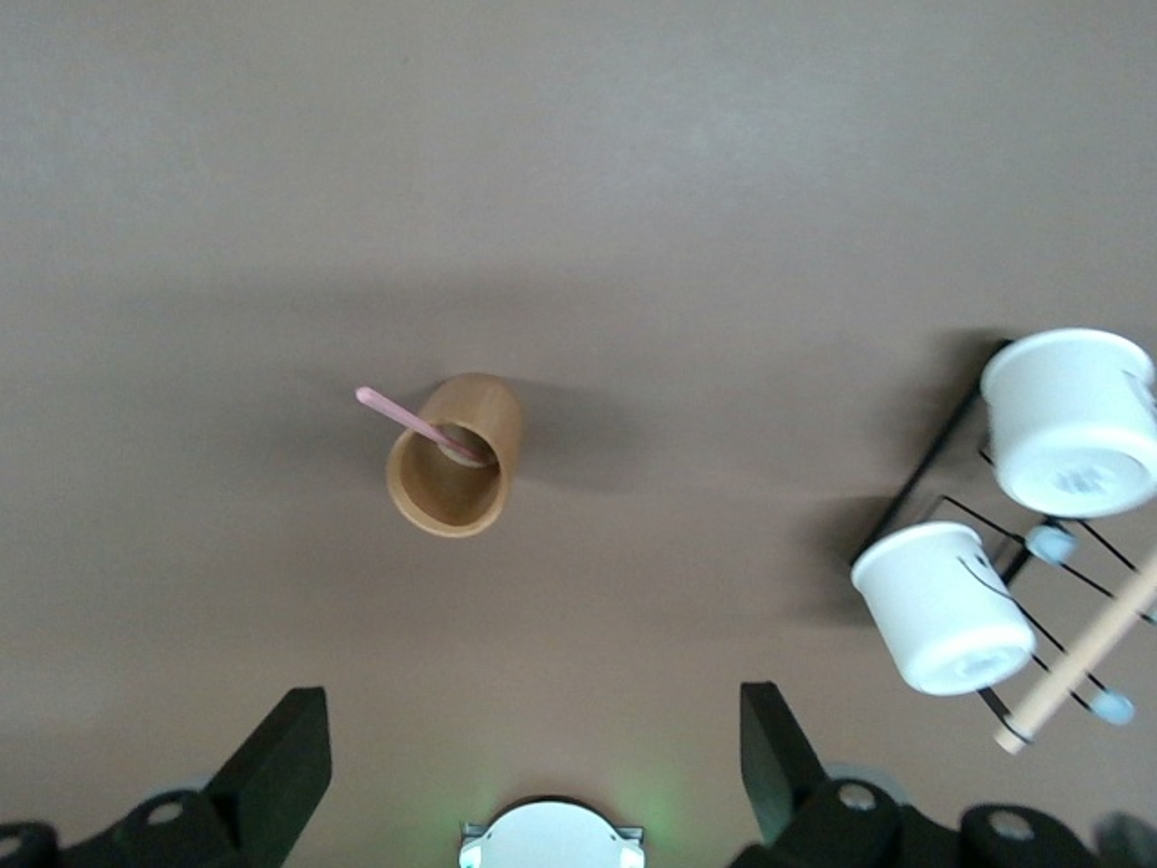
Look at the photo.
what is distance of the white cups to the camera around 45.4 centimeters
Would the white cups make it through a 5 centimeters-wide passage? no
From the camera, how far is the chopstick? around 41.6 centimeters
